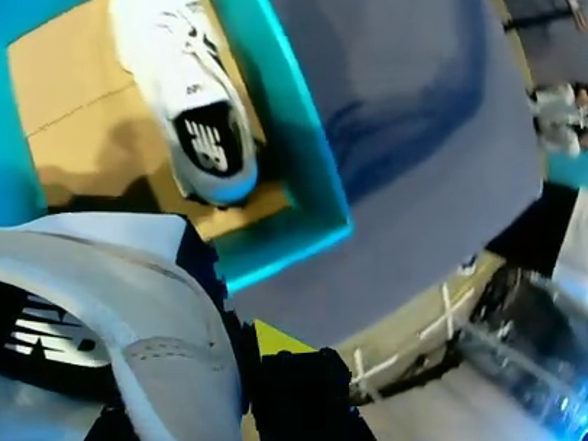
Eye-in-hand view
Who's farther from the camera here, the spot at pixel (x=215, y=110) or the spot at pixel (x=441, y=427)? The spot at pixel (x=441, y=427) is further away.
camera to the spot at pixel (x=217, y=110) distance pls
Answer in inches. 11.3 inches from the camera.
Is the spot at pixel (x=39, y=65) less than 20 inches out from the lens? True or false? true
